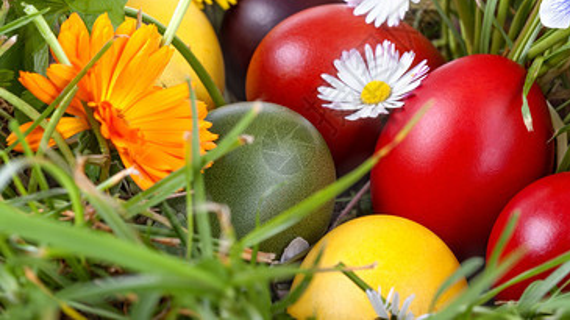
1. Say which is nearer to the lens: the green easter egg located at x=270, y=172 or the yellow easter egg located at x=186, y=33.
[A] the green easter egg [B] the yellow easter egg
A
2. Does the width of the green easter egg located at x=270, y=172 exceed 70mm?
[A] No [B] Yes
A
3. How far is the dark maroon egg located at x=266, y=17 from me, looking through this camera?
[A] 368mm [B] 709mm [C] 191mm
A
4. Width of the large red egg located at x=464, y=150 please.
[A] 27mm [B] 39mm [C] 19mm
B
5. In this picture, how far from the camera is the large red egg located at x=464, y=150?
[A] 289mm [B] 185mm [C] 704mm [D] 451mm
A
